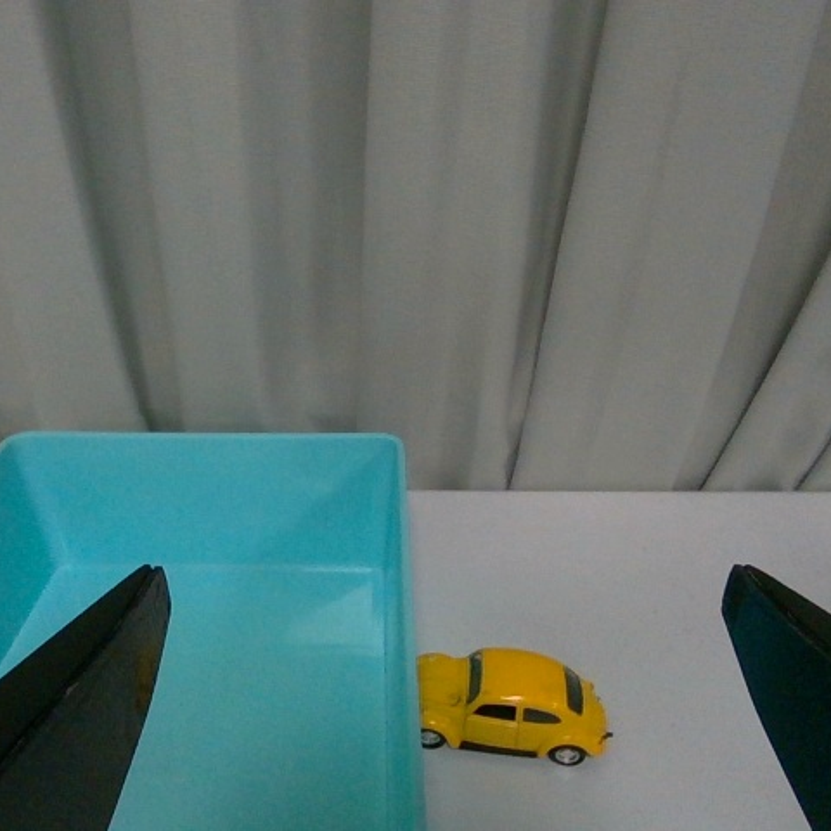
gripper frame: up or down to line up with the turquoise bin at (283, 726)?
Down.
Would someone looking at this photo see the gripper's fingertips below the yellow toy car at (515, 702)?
No.
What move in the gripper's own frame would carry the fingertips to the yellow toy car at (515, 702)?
2.4 inches to the right, 8.5 inches down, 5.8 inches forward.
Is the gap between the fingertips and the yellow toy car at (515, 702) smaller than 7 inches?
No.
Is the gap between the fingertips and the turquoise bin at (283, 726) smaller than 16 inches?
Yes.
